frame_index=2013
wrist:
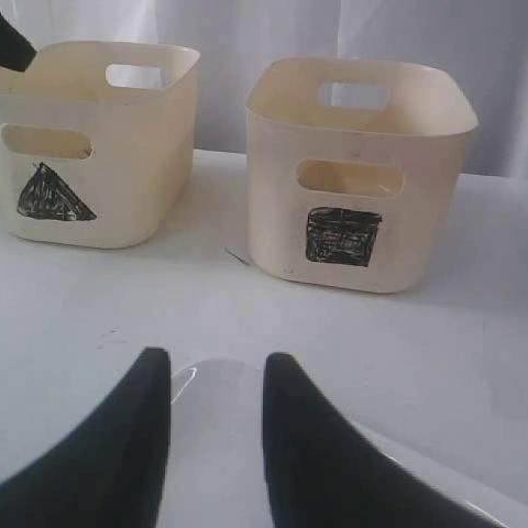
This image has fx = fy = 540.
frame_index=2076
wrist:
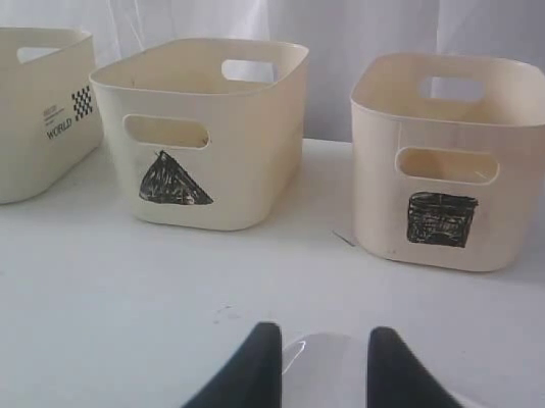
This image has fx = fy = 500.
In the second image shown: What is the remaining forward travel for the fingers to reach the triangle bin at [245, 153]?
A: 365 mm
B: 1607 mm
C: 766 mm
A
